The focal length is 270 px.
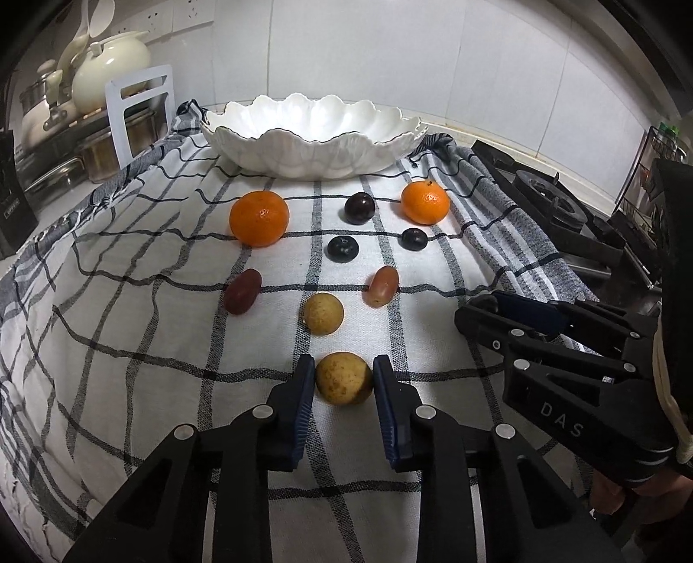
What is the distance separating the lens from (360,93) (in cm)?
37.7

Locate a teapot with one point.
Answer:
(108, 69)

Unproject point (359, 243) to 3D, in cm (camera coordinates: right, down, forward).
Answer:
(1.3, -4.0, 20.5)

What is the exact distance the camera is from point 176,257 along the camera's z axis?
0.577 feet

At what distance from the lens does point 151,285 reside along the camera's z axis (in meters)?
0.155

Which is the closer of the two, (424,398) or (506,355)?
(506,355)

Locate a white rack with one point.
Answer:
[138, 113]

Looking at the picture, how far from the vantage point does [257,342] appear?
5.51 inches

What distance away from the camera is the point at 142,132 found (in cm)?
28.4

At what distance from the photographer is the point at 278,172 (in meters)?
0.239

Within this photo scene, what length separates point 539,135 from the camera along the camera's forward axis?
0.394 meters

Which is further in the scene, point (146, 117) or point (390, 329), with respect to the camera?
point (146, 117)

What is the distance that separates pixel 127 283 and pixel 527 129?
70.6cm

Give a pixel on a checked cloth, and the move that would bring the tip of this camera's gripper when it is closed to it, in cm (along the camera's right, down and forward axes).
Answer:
(129, 346), offset (-13.2, -0.2, -0.7)

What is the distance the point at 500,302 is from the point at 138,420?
0.737 feet

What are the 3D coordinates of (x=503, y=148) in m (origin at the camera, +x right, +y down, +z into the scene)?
(0.335, -0.307, 0.423)

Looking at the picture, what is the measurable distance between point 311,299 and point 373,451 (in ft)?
0.277

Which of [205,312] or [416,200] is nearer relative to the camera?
[205,312]

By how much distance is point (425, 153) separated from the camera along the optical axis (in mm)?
345

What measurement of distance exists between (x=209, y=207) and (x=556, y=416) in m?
0.287

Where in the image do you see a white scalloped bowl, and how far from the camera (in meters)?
[312, 143], 0.197 meters

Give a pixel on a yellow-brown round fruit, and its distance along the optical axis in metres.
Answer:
[344,378], 0.110 metres
